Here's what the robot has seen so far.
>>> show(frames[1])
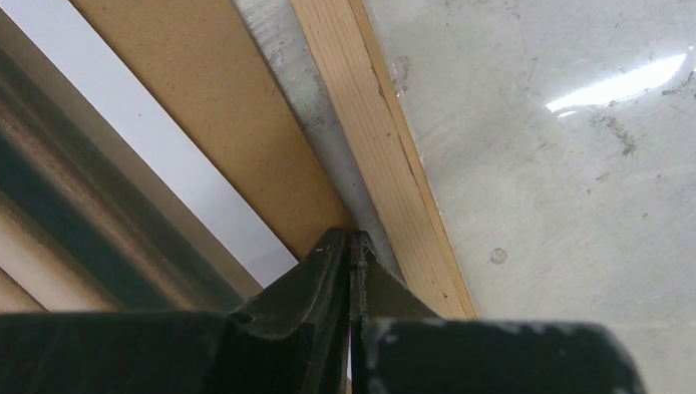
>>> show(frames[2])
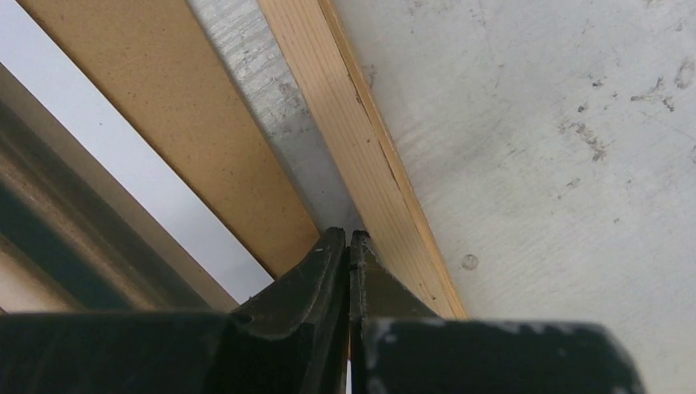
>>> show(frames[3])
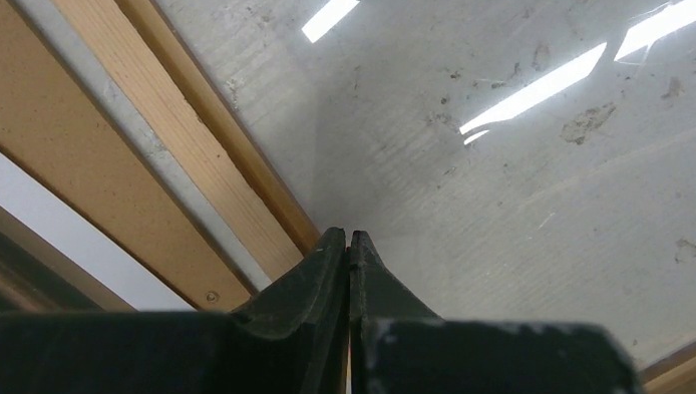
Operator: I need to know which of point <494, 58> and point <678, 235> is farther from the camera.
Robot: point <678, 235>
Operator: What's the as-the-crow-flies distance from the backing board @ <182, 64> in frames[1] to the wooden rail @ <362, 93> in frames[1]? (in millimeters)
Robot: 55 mm
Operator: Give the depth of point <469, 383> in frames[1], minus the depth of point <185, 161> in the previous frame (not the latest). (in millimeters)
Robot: -111 mm
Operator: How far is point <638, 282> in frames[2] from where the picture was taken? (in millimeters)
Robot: 172 mm
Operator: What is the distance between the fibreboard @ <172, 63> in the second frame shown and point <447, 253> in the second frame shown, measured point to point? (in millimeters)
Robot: 113 mm
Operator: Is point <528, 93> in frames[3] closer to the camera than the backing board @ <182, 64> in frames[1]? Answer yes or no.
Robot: no
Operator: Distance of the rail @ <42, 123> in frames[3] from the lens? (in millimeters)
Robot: 146 mm
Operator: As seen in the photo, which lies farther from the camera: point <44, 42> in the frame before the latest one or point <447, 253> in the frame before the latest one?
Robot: point <447, 253> in the frame before the latest one
